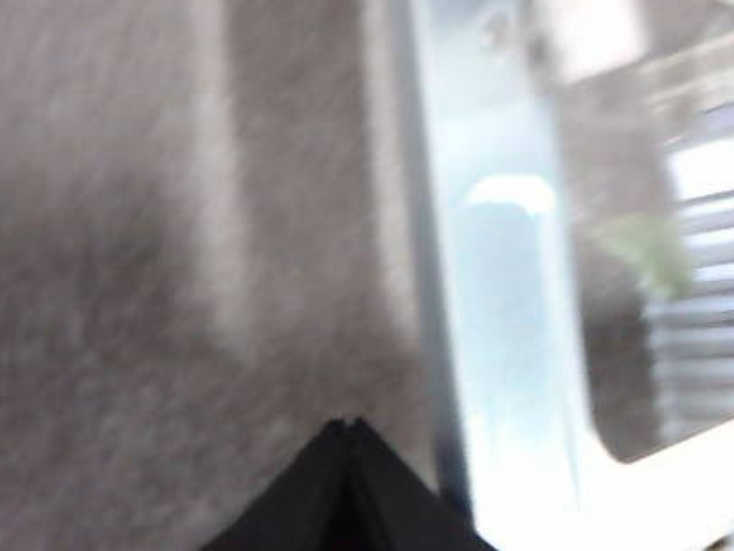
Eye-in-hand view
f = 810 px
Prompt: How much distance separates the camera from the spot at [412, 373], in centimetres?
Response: 17 centimetres

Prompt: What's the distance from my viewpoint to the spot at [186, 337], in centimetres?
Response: 13 centimetres

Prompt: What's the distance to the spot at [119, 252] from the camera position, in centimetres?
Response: 13 centimetres

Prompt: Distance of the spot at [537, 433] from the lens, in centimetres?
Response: 11 centimetres

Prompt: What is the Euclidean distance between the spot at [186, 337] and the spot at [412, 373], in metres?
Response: 0.05 metres

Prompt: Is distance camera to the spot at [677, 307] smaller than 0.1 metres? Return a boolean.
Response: false

